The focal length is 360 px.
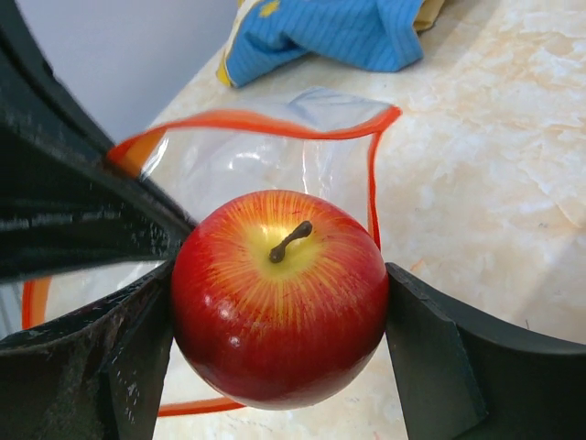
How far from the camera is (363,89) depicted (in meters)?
0.434

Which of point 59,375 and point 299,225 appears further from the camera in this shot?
point 299,225

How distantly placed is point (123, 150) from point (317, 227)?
0.075 m

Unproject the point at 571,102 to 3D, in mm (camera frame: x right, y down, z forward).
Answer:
(255, -110, 324)

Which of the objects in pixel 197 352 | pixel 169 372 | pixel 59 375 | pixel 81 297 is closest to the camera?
pixel 59 375

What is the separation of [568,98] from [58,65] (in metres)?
0.646

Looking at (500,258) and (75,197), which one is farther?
(500,258)

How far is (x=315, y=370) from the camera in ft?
0.336

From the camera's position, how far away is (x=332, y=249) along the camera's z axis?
11.4 centimetres

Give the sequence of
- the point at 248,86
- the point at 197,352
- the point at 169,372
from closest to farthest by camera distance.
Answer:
the point at 197,352, the point at 169,372, the point at 248,86

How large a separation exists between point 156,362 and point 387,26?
0.398m

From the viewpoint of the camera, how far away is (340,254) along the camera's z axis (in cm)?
11.3

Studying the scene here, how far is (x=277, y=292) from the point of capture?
10.5cm

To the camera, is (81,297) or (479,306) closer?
(479,306)

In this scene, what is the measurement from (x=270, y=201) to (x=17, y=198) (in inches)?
3.27

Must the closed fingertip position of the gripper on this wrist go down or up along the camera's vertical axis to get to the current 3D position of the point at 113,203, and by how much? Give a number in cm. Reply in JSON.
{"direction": "up", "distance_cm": 2.7}

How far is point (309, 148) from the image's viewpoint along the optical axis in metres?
0.422

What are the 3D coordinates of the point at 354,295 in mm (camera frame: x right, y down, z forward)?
(18, 22, 107)

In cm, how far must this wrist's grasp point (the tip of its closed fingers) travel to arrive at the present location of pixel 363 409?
19.5

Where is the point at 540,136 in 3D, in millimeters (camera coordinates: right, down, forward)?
(224, -78, 321)

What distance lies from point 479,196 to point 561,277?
90 mm

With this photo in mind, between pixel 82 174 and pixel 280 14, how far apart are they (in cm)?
38.7

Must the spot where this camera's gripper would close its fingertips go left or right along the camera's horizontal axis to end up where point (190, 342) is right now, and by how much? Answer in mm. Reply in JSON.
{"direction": "left", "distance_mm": 28}

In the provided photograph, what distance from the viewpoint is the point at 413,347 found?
111 millimetres

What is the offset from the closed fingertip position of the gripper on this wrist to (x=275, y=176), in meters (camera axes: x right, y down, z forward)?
(-0.017, -0.075, 0.279)

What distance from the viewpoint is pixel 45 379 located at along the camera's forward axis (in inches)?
2.48

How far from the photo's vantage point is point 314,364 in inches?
4.01
